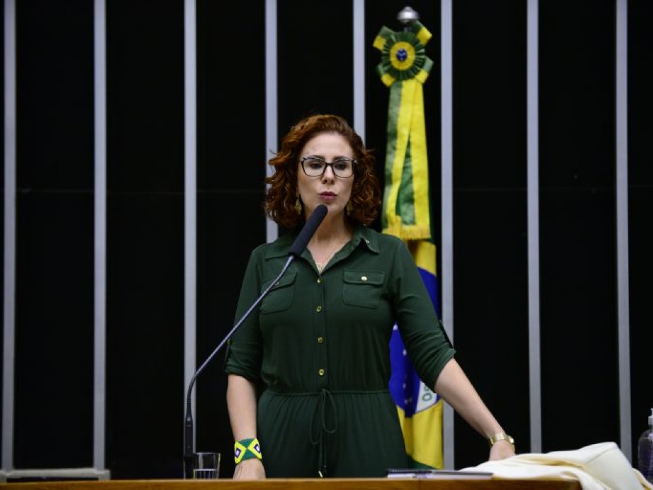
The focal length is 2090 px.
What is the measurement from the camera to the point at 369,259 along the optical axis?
513 cm

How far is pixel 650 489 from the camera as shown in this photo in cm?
370

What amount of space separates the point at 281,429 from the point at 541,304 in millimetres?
4707

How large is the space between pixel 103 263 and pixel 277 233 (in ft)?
2.61

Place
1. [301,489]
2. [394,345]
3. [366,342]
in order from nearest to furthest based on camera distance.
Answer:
[301,489], [366,342], [394,345]

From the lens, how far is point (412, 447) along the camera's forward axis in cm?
885

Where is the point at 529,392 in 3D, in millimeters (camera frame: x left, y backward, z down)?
(-920, -9481, 669)

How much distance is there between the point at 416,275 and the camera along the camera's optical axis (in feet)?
16.9

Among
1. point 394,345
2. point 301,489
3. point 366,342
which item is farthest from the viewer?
point 394,345

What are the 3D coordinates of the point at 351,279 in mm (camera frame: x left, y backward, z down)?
(-61, -5051, 84)

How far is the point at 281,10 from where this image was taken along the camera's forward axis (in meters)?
9.64

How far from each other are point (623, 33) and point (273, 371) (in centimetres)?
477

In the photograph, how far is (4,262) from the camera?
9.40m

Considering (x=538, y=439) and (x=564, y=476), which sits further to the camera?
(x=538, y=439)

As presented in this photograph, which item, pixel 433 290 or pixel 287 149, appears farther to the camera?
pixel 433 290

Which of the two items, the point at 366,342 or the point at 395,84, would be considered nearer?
the point at 366,342

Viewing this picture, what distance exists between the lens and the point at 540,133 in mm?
9598

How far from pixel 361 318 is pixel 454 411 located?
4.61 m

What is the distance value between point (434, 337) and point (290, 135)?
69cm

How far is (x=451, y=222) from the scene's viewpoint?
371 inches

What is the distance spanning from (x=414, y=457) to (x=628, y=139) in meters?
1.83

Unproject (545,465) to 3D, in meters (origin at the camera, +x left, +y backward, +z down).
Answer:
(-0.38, -3.67, 0.39)

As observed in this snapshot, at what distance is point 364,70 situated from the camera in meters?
9.47
